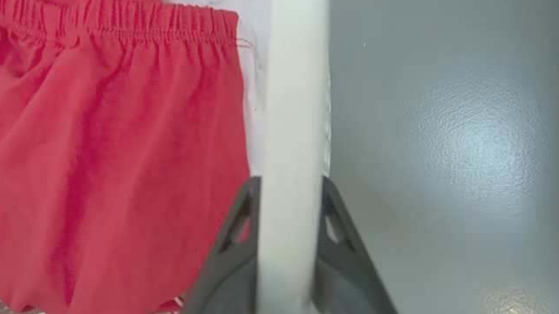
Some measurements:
Along the viewing direction, how far away is the spot at (122, 83)?
approximately 0.195 metres

How far back from the lens is the spot at (181, 17)?
approximately 0.192 metres

Estimate the true distance between the spot at (35, 148) and the spot at (222, 81).
approximately 0.090 metres

Quick sanity check: the spot at (35, 148) more than 0.1 metres out from the camera?
yes

